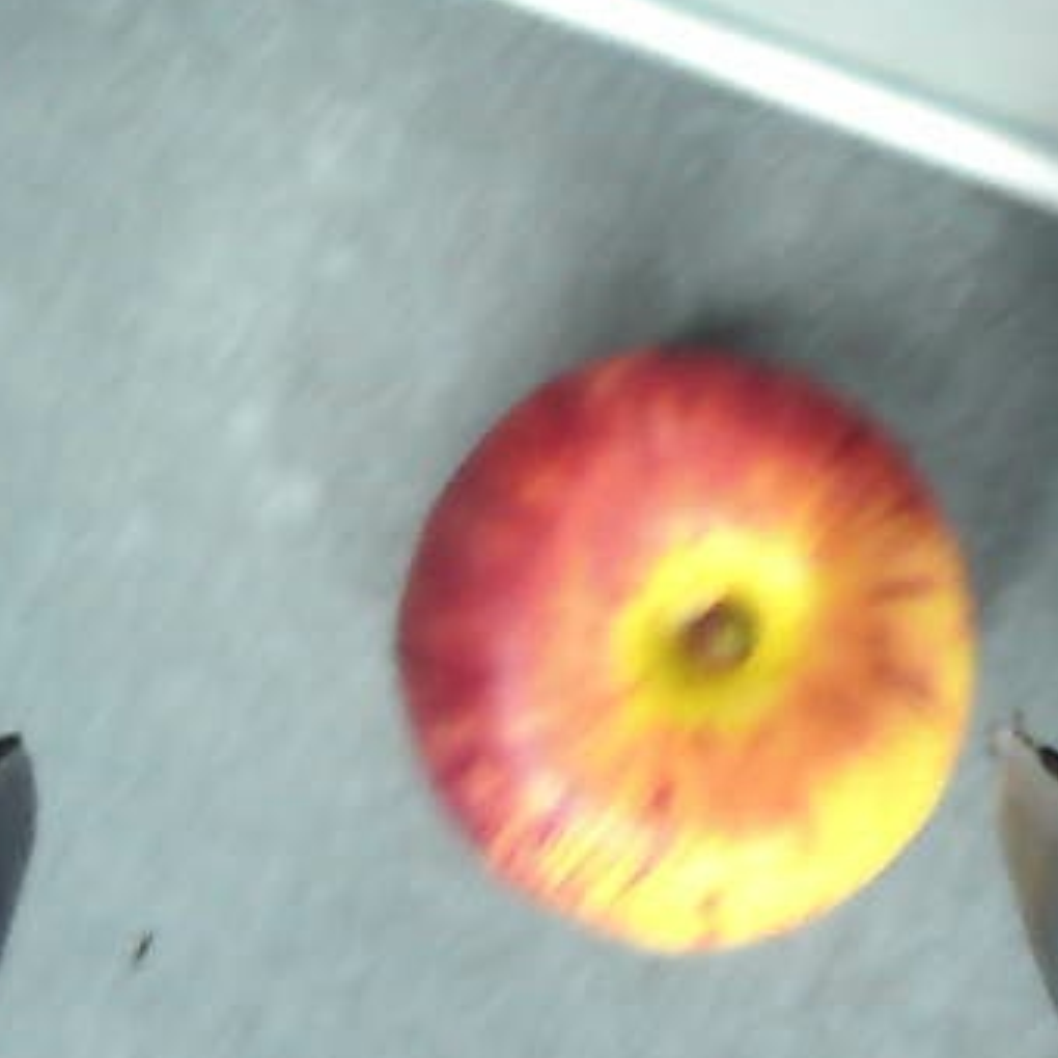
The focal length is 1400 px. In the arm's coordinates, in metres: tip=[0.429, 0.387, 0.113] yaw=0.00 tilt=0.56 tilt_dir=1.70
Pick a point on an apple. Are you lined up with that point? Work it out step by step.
Apple: pixel (689, 648)
Where the gripper would land: (550, 772)
Offset right in the image ≈ 0.015 m
Offset up in the image ≈ 0.015 m
Image right, in the arm's axes = (cos(yaw), sin(yaw)) = (cos(0.00), sin(0.00)) = (1.000, 0.000)
Image up, in the arm's axes = (-sin(yaw), cos(yaw)) = (0.000, 1.000)
Move = offset right × image right + offset up × image up = 0.015 × (1.000, 0.000) + 0.015 × (0.000, 1.000) = (0.015, 0.015) m
New position = tip + move = (0.429, 0.387) + (0.015, 0.015) = (0.444, 0.402) m
Distance to move = √(0.015² + 0.015²) = 0.021 m
Lined up (within 0.02 m)? 0.021 ≥ 0.02, so no
